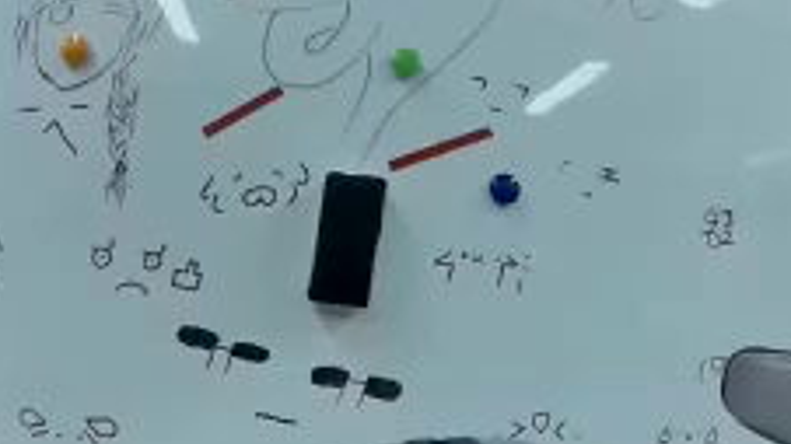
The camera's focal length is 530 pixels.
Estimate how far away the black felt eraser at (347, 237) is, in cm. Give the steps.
Physical span ≈ 10.8 cm
Opposite edges: (337, 305), (356, 177)
Apparent span = √((356 − 337)² + (305 − 177)²) = 129 px
Depth = focal length × physical span ÷ apparent span = 530 × 10.8 ÷ 129 = 44.4 cm
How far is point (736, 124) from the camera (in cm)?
56.7
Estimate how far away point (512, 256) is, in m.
0.489
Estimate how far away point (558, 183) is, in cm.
51.0
